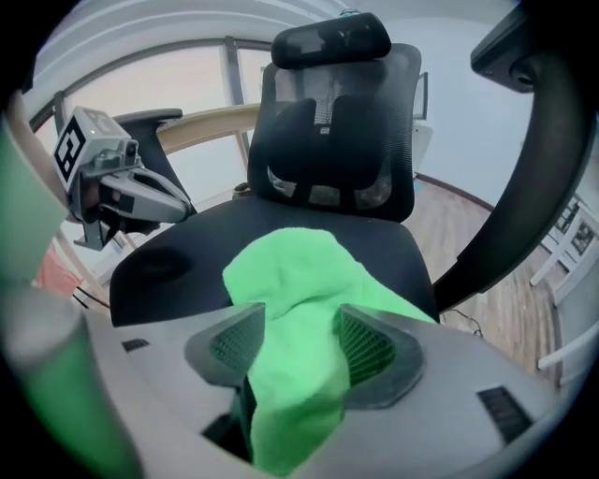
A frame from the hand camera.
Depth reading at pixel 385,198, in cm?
27.6 centimetres
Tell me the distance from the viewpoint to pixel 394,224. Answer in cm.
23.1 centimetres
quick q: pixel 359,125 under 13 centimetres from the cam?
No
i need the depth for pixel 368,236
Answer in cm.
21.4 centimetres
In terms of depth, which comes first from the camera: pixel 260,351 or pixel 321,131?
Pixel 260,351
